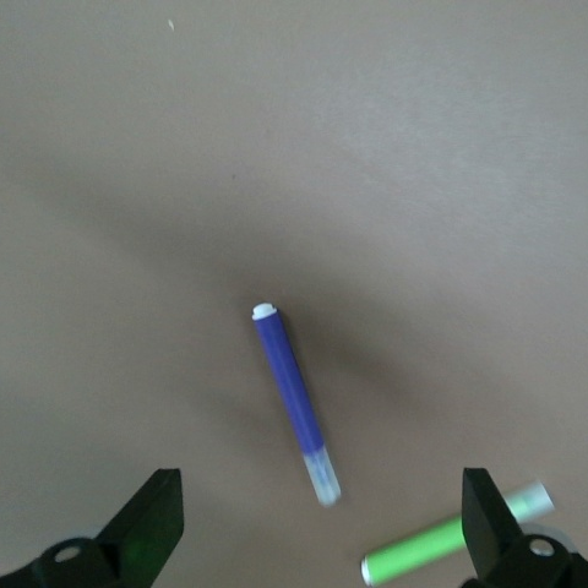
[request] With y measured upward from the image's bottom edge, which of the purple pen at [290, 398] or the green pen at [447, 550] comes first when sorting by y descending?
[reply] the purple pen
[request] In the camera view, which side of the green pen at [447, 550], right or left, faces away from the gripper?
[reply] right
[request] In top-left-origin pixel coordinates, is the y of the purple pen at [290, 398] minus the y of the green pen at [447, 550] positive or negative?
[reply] negative
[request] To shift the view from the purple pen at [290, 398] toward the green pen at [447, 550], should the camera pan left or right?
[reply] right
